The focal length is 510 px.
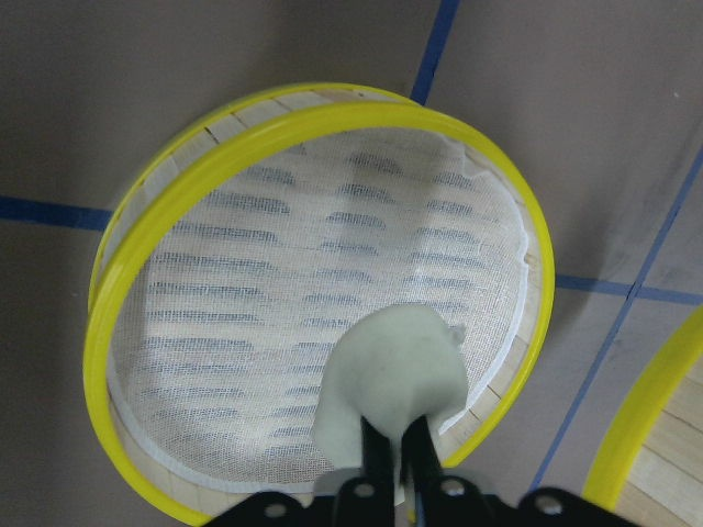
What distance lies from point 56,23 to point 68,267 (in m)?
0.10

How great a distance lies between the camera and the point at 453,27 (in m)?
0.26

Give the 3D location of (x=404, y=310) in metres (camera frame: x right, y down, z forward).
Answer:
(0.018, 0.016, 0.183)

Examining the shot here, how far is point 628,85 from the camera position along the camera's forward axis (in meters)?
0.32

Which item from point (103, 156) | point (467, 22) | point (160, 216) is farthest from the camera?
point (467, 22)

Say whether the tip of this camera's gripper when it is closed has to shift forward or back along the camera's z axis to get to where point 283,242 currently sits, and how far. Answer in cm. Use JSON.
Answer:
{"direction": "forward", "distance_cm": 7.5}

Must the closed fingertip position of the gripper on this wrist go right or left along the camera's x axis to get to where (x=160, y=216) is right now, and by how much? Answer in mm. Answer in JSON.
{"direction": "left", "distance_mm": 80}

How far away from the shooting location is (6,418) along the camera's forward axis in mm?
245

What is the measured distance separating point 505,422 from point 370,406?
0.29m

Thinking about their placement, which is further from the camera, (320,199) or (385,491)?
(320,199)

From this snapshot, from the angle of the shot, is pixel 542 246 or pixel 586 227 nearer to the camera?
pixel 542 246

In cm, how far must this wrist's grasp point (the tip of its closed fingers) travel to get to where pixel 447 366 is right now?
3.2

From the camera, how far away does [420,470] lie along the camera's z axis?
4.92 inches

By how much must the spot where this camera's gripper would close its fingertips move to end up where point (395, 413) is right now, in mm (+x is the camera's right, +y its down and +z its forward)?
(0, -14, -9)

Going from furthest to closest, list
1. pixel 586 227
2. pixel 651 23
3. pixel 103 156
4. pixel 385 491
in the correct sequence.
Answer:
pixel 586 227 → pixel 651 23 → pixel 103 156 → pixel 385 491

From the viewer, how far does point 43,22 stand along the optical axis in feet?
0.62

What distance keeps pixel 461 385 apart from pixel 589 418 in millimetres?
346

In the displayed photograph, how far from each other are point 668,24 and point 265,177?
10.70 inches

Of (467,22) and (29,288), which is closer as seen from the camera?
(29,288)

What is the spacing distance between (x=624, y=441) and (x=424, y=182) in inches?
6.14

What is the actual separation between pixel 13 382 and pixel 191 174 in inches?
5.84

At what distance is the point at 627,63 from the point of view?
0.31 m

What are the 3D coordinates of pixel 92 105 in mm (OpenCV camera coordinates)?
(-107, -65, 208)

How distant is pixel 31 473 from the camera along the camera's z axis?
0.26 m

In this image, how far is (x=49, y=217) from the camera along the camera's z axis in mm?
218

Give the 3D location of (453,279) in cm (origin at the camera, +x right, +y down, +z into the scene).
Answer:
(5.3, 0.7, 27.5)

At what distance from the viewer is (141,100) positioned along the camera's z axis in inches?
8.41
